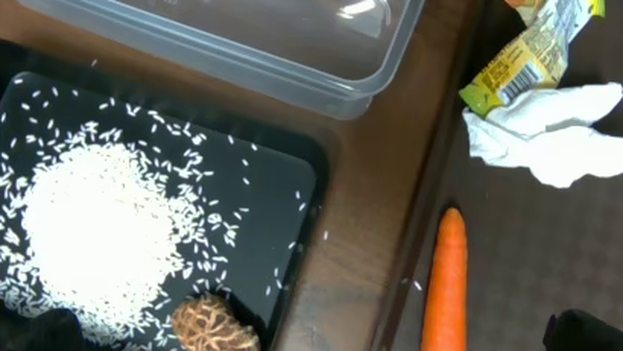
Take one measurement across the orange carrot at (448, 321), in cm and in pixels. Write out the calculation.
Physical size: about 2.6 cm
Endpoints: (424, 321), (465, 321)
Apparent size = 465 - 424 = 41 px
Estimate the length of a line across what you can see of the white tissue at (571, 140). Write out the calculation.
Physical size: about 6.1 cm
Endpoints: (559, 89), (580, 176)
Apparent size = sqrt((580 - 559)^2 + (176 - 89)^2) = 89 px
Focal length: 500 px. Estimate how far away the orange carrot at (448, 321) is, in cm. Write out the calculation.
Depth = focal length * physical size / apparent size = 500 * 2.6 / 41 = 31.7 cm
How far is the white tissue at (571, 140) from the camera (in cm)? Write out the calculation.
Depth = focal length * physical size / apparent size = 500 * 6.1 / 89 = 34.3 cm
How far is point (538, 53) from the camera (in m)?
0.331
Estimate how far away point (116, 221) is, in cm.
35.3
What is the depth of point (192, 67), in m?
0.374
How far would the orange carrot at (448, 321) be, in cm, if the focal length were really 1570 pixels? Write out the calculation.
Depth = focal length * physical size / apparent size = 1570 * 2.6 / 41 = 99.6 cm
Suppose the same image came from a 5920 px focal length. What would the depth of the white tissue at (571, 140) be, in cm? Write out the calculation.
Depth = focal length * physical size / apparent size = 5920 * 6.1 / 89 = 405.8 cm
